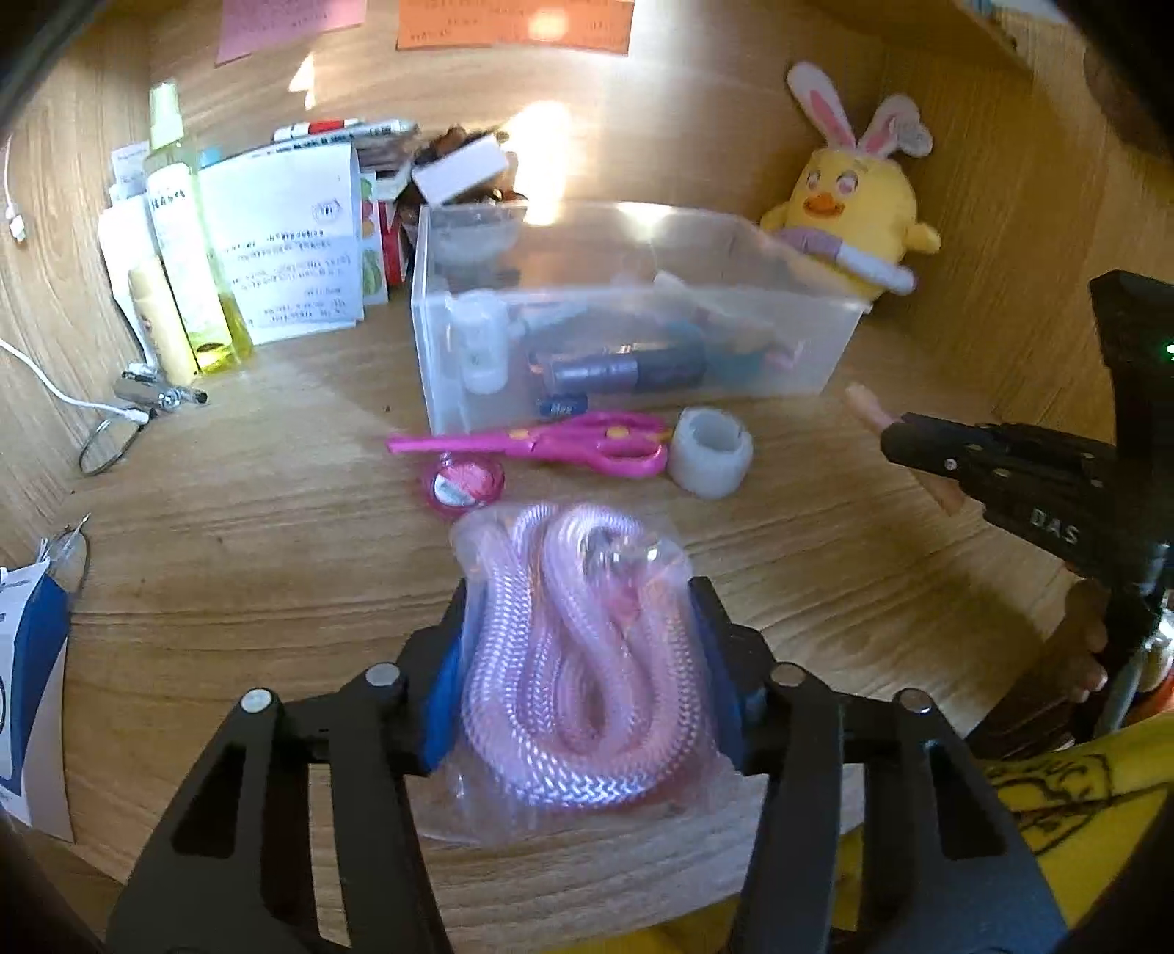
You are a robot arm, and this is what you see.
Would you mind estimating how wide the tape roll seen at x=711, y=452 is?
37 mm
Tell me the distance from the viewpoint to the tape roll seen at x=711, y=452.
188 mm
